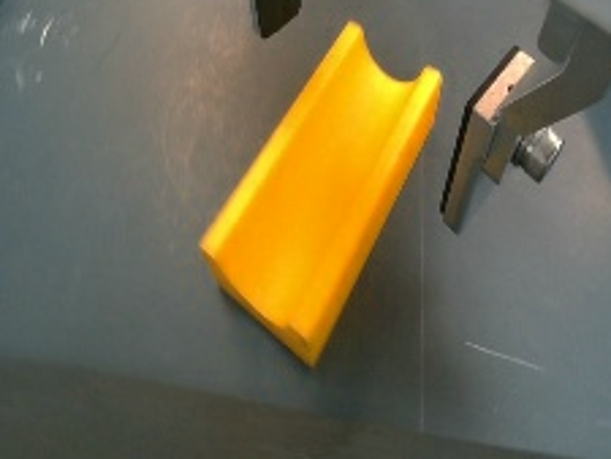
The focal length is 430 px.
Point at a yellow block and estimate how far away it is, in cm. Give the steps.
Position in the image: (294, 234)
Opposite edges: (260, 153), (380, 222)
Apparent size = sqrt((380 - 260)**2 + (222 - 153)**2) = 138 px
True size ~ 5.0 cm
Distance from the camera = focal length * true size / apparent size = 430 * 5.0 / 138 = 15.6 cm
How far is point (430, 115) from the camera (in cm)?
18.4
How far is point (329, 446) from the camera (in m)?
0.132
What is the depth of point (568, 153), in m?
0.196
